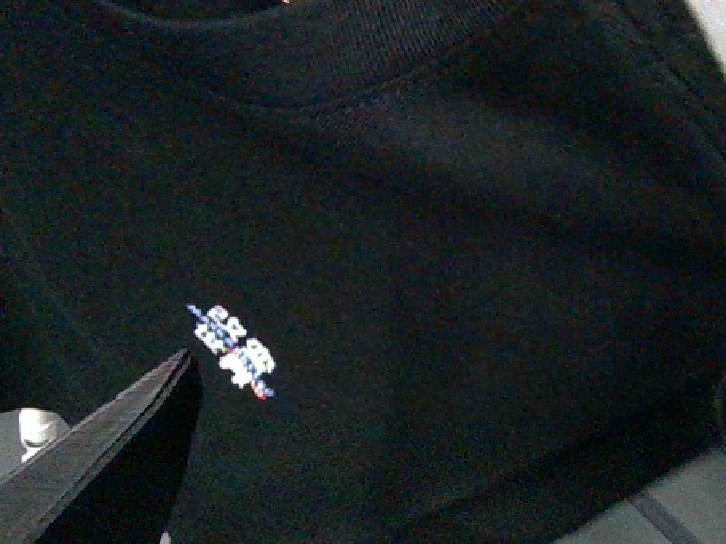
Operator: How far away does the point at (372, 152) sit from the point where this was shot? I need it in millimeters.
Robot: 125
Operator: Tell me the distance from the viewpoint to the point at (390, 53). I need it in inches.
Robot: 4.3
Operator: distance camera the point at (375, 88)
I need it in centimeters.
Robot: 11.4
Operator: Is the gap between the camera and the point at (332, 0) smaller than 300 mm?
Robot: Yes
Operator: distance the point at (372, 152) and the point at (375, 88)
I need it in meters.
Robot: 0.014
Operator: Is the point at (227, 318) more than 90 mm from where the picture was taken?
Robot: Yes
